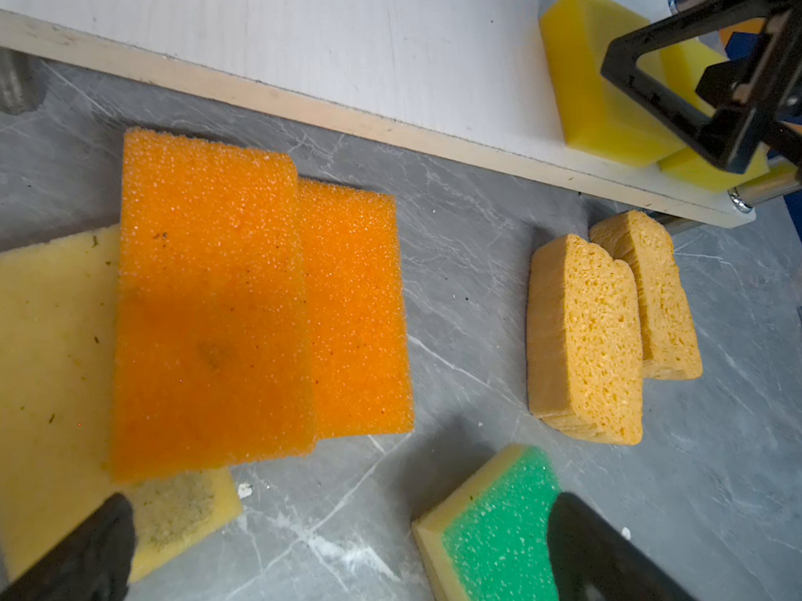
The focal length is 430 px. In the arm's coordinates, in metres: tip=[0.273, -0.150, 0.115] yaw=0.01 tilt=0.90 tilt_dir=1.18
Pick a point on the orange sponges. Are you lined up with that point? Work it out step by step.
Orange sponges: at (210, 303)
Going straight down, the gripper lands at: (242, 488)
Offset right in the picture ~ -0.021 m
Offset up in the picture ~ 0.059 m
Picture right, in the arm's axes = (cos(yaw), sin(yaw)) = (cos(0.01), sin(0.01)) = (1.000, 0.010)
Picture up, in the arm's axes = (-sin(yaw), cos(yaw)) = (-0.010, 1.000)
Move = offset right * picture right + offset up * picture up = -0.021 * (1.000, 0.010) + 0.059 * (-0.010, 1.000) = (-0.022, 0.059) m
Goal = tip + move = (0.273, -0.150) + (-0.022, 0.059) = (0.251, -0.091) m
Distance to move = sqrt((-0.022)**2 + 0.059**2) = 0.063 m
Lined up (within 0.02 m)? 0.063 >= 0.02, so no
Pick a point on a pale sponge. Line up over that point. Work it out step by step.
Pale sponge: at (23, 350)
Going straight down, the gripper lands at: (242, 488)
Offset right in the picture ~ -0.078 m
Offset up in the picture ~ 0.043 m
Picture right, in the arm's axes = (cos(yaw), sin(yaw)) = (cos(0.01), sin(0.01)) = (1.000, 0.010)
Picture up, in the arm's axes = (-sin(yaw), cos(yaw)) = (-0.010, 1.000)
Move = offset right * picture right + offset up * picture up = -0.078 * (1.000, 0.010) + 0.043 * (-0.010, 1.000) = (-0.078, 0.042) m
Goal = tip + move = (0.273, -0.150) + (-0.078, 0.042) = (0.195, -0.108) m
Distance to move = sqrt((-0.078)**2 + 0.042**2) = 0.089 m
Lined up to begin with (within 0.02 m)? 0.089 >= 0.02, so no
